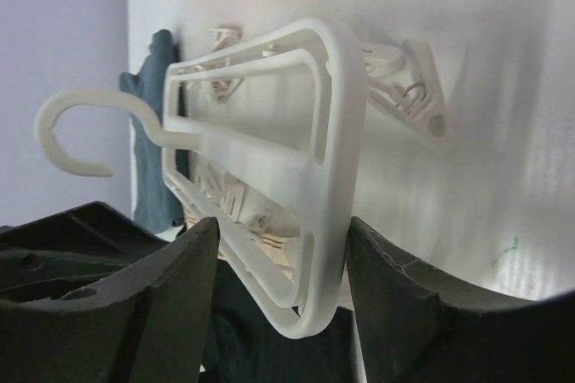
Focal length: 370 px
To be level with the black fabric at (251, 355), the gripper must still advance 5 mm.
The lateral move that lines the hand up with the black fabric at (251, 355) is 27 mm left.
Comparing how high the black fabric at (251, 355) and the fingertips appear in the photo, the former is lower.
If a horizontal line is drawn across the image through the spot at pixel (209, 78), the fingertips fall below it.
